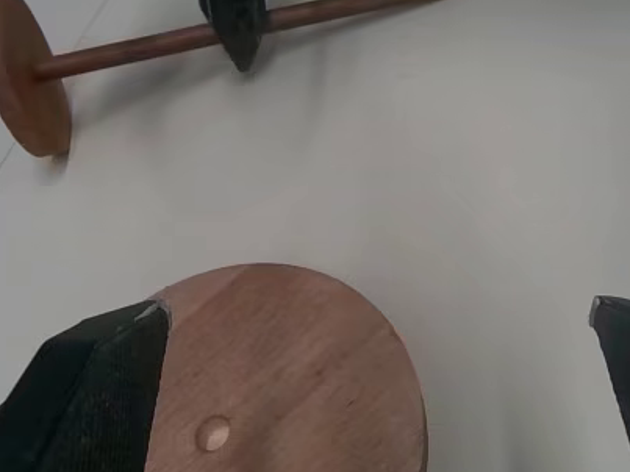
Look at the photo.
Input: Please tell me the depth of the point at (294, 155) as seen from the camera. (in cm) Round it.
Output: 30 centimeters
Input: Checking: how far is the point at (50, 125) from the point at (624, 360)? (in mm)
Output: 320 millimeters
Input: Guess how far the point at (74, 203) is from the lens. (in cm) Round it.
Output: 32 centimeters
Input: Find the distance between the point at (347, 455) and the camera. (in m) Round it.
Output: 0.19 meters
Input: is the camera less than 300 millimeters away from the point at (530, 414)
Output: yes
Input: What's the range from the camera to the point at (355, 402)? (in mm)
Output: 196 millimeters
